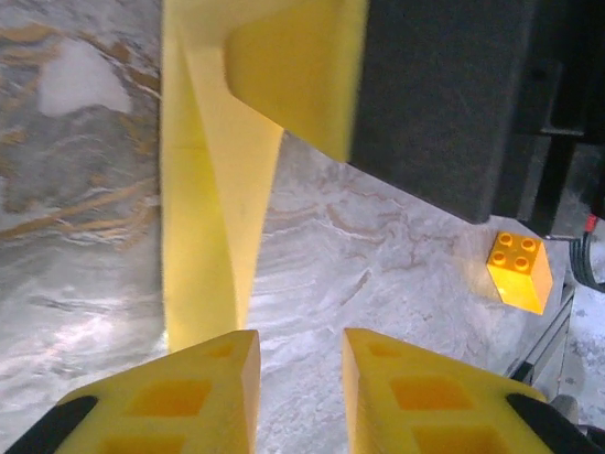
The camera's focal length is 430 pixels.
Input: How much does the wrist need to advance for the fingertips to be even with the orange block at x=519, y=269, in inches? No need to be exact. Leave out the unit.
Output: 8
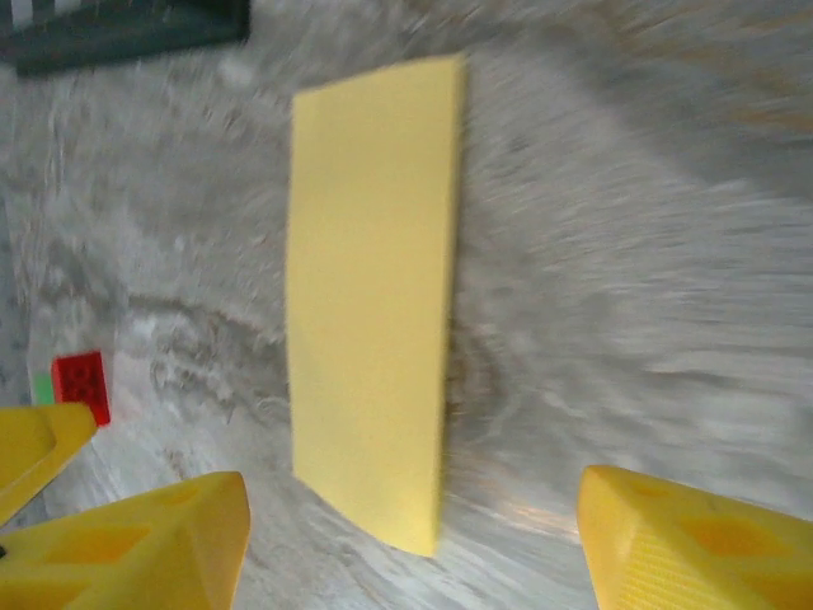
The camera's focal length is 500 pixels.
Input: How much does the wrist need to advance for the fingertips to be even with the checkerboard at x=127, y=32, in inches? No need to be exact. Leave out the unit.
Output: 9
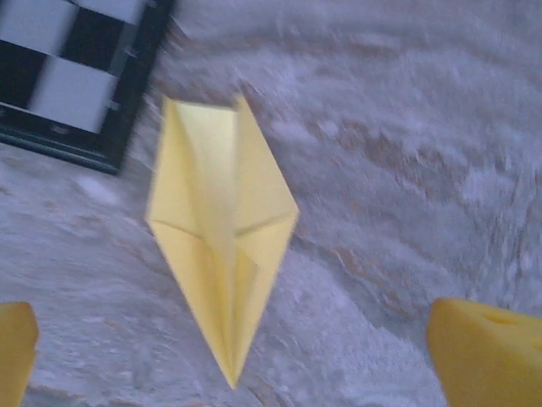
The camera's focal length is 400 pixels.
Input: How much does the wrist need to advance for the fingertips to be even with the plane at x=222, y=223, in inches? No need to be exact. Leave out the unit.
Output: 6
